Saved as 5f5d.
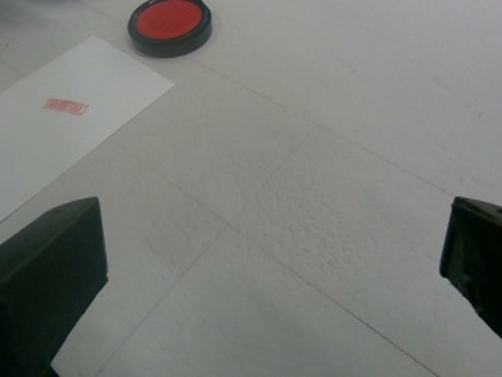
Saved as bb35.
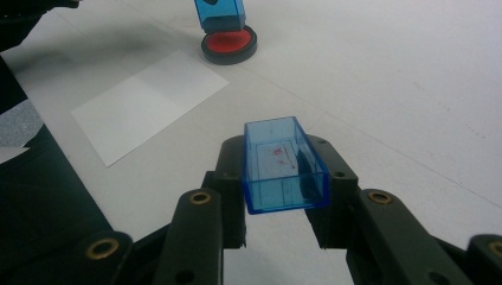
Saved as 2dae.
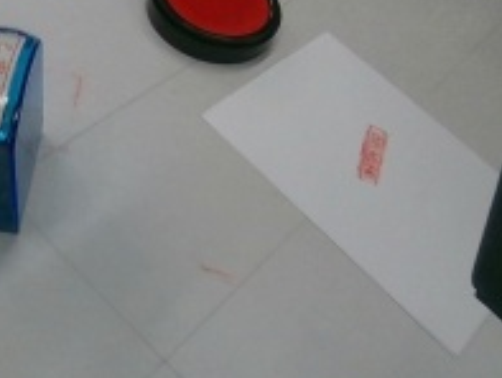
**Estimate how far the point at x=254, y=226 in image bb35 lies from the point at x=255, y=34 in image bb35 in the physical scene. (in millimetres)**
Close to 229 mm.

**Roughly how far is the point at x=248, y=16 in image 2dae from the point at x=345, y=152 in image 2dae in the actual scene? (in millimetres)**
approx 83 mm

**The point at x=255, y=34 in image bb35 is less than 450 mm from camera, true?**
yes

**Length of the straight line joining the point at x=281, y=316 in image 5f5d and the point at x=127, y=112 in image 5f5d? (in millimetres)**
173 mm or so.

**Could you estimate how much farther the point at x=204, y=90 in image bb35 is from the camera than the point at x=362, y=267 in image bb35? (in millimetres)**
Around 215 mm, I think.

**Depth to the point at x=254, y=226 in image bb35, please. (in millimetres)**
That's 187 mm.

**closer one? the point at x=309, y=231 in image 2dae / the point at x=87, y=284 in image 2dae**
The point at x=87, y=284 in image 2dae.

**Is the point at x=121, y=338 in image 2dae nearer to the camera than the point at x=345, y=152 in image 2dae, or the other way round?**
The point at x=121, y=338 in image 2dae is closer.

